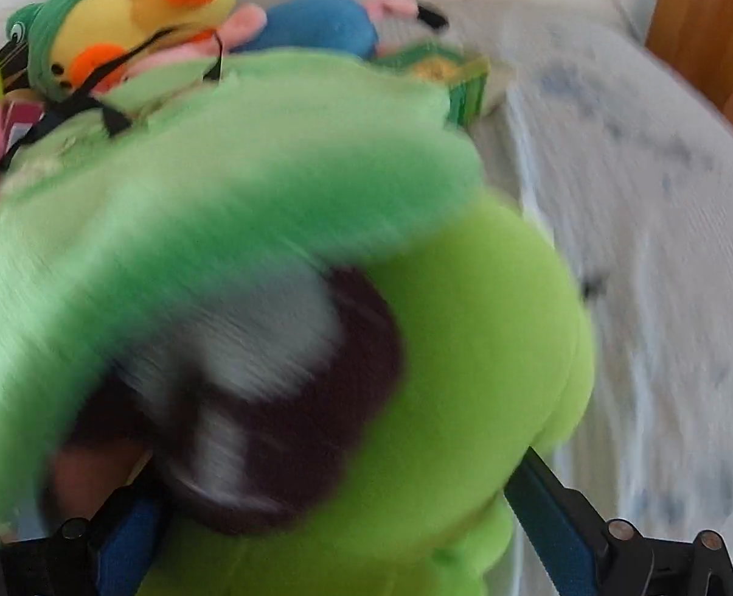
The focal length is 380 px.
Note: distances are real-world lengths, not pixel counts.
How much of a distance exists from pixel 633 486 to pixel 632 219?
0.16 m

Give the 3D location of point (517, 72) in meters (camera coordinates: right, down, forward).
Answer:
(0.131, -0.198, 0.264)

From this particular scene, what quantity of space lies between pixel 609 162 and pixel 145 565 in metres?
0.32

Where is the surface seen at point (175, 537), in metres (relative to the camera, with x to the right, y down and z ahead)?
(-0.049, 0.060, 0.073)

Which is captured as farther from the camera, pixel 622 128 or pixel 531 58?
pixel 531 58

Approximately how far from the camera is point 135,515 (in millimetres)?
64

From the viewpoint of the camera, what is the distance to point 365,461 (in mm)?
72

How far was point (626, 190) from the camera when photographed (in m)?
0.20

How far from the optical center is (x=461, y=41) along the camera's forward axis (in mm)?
295

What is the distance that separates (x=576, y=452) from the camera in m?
0.14

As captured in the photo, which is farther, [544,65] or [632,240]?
[544,65]

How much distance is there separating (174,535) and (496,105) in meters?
0.30

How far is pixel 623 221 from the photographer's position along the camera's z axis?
19.2 cm

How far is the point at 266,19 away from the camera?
181 mm

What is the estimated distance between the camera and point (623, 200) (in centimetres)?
19.8

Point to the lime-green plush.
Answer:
(418, 472)

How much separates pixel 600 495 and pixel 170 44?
0.39m

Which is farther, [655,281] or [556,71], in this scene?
[556,71]
